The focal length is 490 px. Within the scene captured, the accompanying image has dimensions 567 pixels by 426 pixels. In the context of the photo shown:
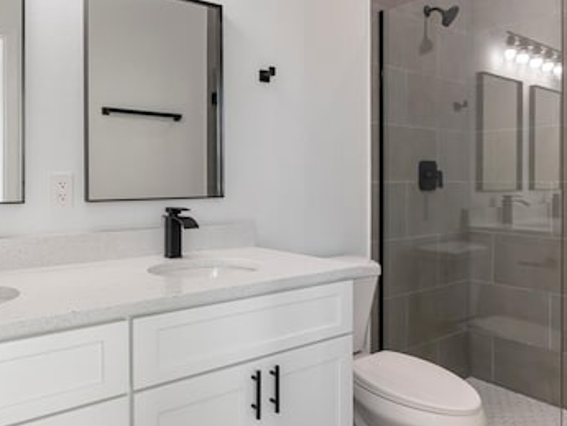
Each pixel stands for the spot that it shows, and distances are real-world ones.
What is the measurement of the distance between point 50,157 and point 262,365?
0.91 meters

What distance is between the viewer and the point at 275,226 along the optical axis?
2.12 meters

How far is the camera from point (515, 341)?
2340 millimetres

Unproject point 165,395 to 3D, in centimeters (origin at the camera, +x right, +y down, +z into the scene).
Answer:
(-29, 44, 118)

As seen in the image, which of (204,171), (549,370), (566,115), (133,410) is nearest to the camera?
(133,410)

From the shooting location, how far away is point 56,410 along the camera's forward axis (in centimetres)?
99

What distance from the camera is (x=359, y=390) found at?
189 centimetres

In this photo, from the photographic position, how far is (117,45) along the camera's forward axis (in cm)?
161

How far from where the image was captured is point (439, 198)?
2.43 meters

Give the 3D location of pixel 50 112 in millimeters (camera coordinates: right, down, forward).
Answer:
(-741, -318, 1467)

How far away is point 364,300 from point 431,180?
2.44 ft

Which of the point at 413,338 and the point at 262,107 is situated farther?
the point at 413,338

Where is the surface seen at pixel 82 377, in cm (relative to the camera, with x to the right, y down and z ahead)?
(-43, 35, 103)

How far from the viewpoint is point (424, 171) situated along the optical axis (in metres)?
2.46

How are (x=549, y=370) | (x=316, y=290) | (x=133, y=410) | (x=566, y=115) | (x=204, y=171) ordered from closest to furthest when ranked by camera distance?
(x=133, y=410) → (x=316, y=290) → (x=204, y=171) → (x=549, y=370) → (x=566, y=115)

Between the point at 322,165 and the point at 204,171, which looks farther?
the point at 322,165

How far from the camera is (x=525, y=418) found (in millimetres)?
2296

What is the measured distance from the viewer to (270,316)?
139 cm

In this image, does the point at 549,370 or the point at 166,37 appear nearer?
the point at 166,37

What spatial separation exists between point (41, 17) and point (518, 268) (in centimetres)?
211

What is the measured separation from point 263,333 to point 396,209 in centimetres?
132

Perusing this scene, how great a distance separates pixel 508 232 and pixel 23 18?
2.06m

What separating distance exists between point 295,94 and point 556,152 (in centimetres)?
108
